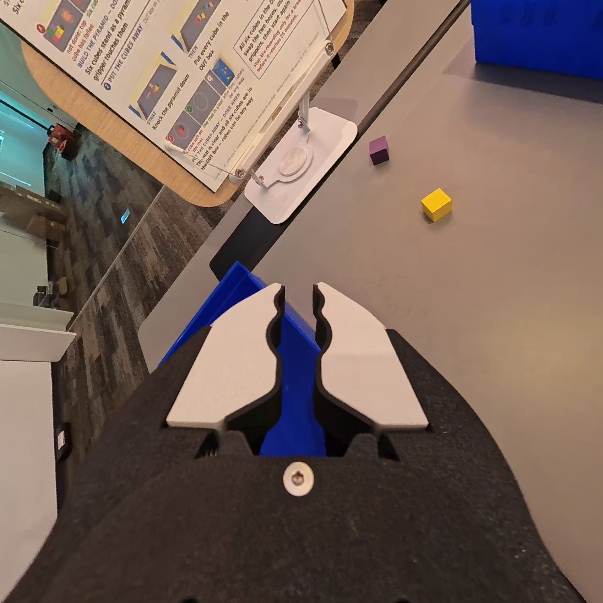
Q1. Say how far the point at column 598, row 496 is from the point at column 319, row 82. Use cm. Return JSON.
A1. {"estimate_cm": 210.3}

Q2. what depth is the point at column 86, row 436 at
Use cm. Return JSON.
A2. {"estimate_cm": 203.5}

Q3. Given the point at column 161, row 11 and the point at column 327, row 359, return the one farther from the camera. Return JSON.
A3. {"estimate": "point at column 161, row 11"}

Q4. The point at column 328, row 360 is how far from the camera (cm)? Return JSON.
A4. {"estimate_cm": 8.2}

Q5. Which sits closer to the camera, the point at column 598, row 496 or the point at column 319, row 82, in this frame? Return JSON.
A5. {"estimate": "point at column 598, row 496"}

Q6. Camera-to-point at column 574, row 51 range (cm)? Return JSON.
A6. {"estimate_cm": 27.7}

Q7. Give me the direct distance from the point at column 161, row 11 to the point at column 327, row 359. Use cm. Return JSON.
A7. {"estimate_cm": 40.3}

Q8. Work out how far the point at column 574, row 51 is from the point at column 328, row 360. Use cm. Return JSON.
A8. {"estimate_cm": 45.6}

